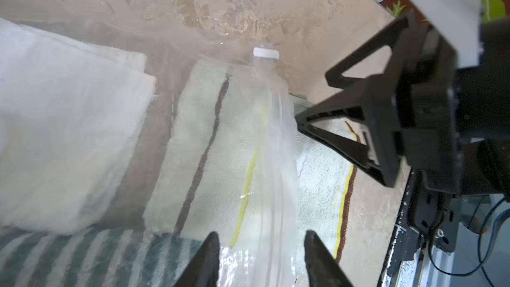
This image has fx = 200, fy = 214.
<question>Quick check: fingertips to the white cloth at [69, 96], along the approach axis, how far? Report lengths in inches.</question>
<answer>4.2</answer>
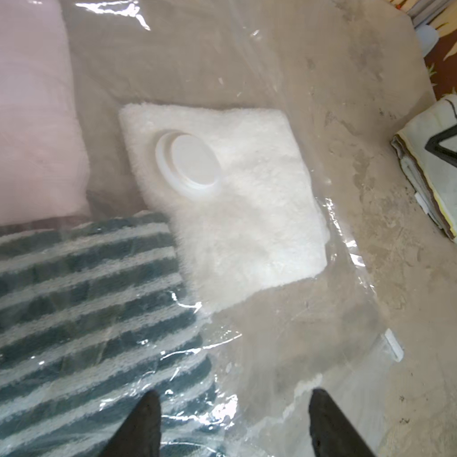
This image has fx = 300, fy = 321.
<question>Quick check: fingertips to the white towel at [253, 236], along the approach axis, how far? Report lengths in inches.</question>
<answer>5.7</answer>
